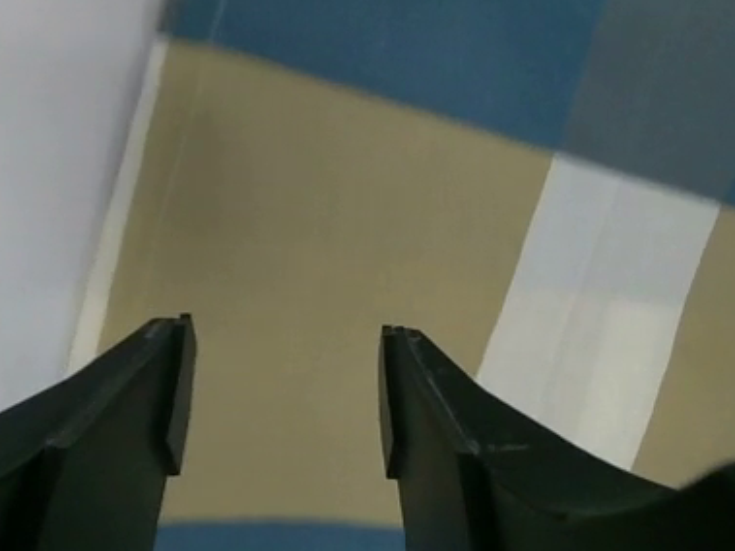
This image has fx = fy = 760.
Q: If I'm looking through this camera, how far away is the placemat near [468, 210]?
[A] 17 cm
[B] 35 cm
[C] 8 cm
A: [B]
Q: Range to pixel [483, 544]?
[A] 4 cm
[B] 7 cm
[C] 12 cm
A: [B]
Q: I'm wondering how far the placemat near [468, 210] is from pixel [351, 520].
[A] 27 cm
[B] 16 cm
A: [B]
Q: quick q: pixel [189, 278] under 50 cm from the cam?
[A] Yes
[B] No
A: [A]
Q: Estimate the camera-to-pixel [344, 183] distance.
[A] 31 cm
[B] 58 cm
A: [A]
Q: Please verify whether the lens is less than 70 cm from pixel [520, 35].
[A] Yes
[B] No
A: [A]
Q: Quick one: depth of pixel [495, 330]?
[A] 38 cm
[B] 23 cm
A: [A]
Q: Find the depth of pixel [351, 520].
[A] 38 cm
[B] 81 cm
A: [A]
